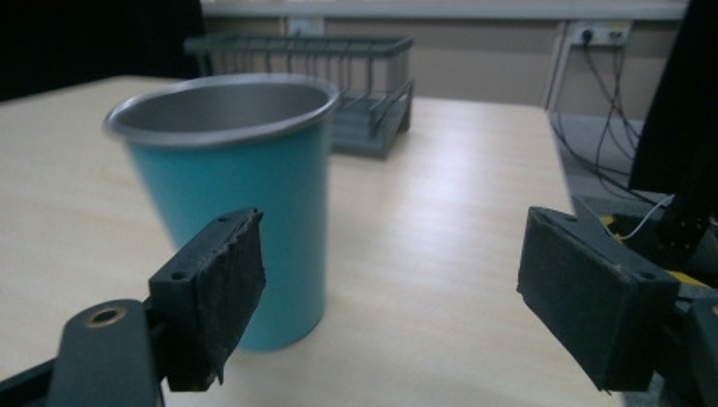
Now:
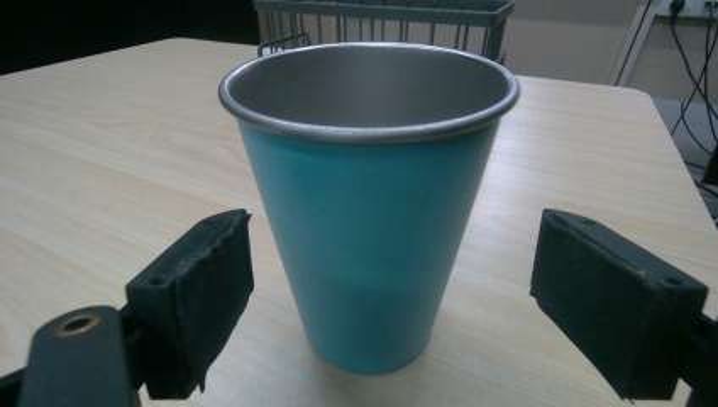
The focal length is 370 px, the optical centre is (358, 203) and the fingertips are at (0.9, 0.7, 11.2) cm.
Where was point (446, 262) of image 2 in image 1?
[319, 248]
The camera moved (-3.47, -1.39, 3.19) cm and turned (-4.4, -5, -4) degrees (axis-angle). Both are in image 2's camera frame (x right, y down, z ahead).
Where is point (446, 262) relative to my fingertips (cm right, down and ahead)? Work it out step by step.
Match in image 1: (319, 248)
Lens distortion: small
Without the rotation = (319, 248) rotated by (4.4, 5, 4) degrees = (350, 218)
Shift in x = 350 − 446 = -96 px
Pixels from centre = 350 − 358 = -8 px
Depth = (focal length × move right − pixels from centre × move ahead) ÷ shift = (370 × (-3.47) − (-8) × 3.19) ÷ (-96) = (-1283.9 − (-25.52)) ÷ (-96) = -1258.38 ÷ (-96) = 13.1 cm
Right of the camera = (x − centre x) × depth ÷ focal length = (446 − 358) × 13.1 ÷ 370 = 3.1 cm
Down from the camera = (y − centre y) × depth ÷ focal length = (262 − 203) × 13.1 ÷ 370 = 2.1 cm
Offset = (right, down, depth) − fingertips = (3.1, 2.1, 13.1) − (0.9, 0.7, 11.2) = (2.2, 1.4, 1.9) cm
Between the fingers? no
